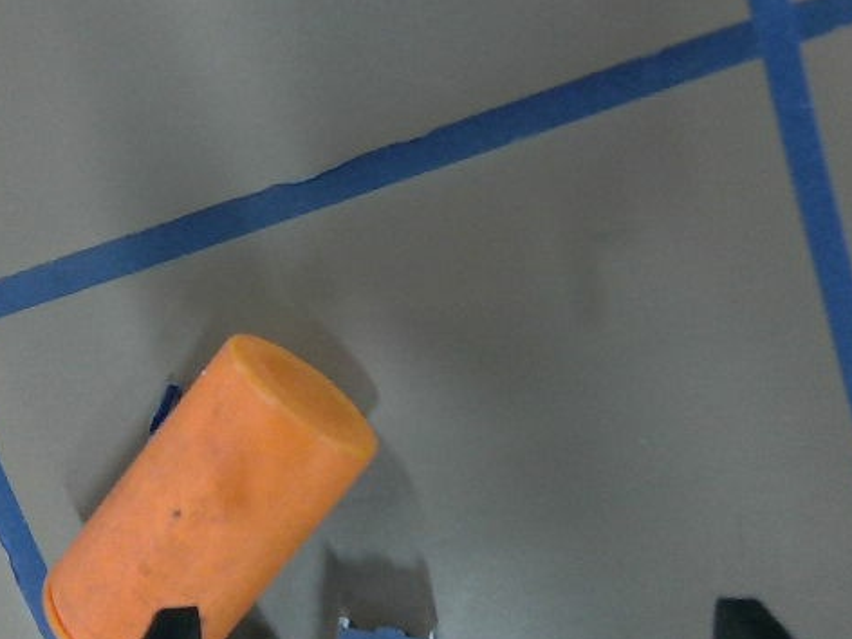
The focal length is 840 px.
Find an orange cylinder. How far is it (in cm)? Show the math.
Location: (262, 444)
Opposite edges: (132, 465), (273, 575)
Size in pixels = √((273 − 132)² + (575 − 465)²) = 179 px
Physical size ≈ 4.1 cm
Distance from the camera = focal length × physical size / size in pixels = 840 × 4.1 / 179 = 19.2 cm
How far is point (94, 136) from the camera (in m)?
0.202
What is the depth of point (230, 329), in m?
0.211
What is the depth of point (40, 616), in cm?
22.5
